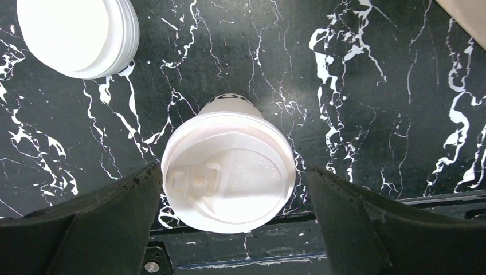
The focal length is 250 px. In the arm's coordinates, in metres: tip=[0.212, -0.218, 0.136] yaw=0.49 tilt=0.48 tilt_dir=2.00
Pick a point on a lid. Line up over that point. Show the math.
Lid: pixel (63, 25)
Where the gripper would land: (234, 169)
Error right in the image ~ -0.133 m
Error up in the image ~ 0.082 m
Image right, in the arm's axes = (cos(yaw), sin(yaw)) = (cos(0.49), sin(0.49)) = (0.882, 0.471)
Image up, in the arm's axes = (-sin(yaw), cos(yaw)) = (-0.471, 0.882)
Move = error right * image right + error up * image up = -0.133 * (0.882, 0.471) + 0.082 * (-0.471, 0.882) = (-0.156, 0.010) m
New position = tip + move = (0.212, -0.218) + (-0.156, 0.010) = (0.056, -0.208) m
Distance to move = sqrt((-0.156)**2 + 0.010**2) = 0.156 m
Lined up before moving (within 0.02 m)? 0.156 >= 0.02, so no
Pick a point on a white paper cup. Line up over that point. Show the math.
White paper cup: pixel (228, 163)
Where the gripper would land: (234, 169)
Error right in the image ~ -0.003 m
Error up in the image ~ 0.004 m
Image right, in the arm's axes = (cos(yaw), sin(yaw)) = (cos(0.49), sin(0.49)) = (0.882, 0.471)
Image up, in the arm's axes = (-sin(yaw), cos(yaw)) = (-0.471, 0.882)
Move = error right * image right + error up * image up = -0.003 * (0.882, 0.471) + 0.004 * (-0.471, 0.882) = (-0.005, 0.002) m
New position = tip + move = (0.212, -0.218) + (-0.005, 0.002) = (0.207, -0.216) m
Distance to move = sqrt((-0.005)**2 + 0.002**2) = 0.005 m
Lined up before moving (within 0.02 m)? 0.005 < 0.02, so yes
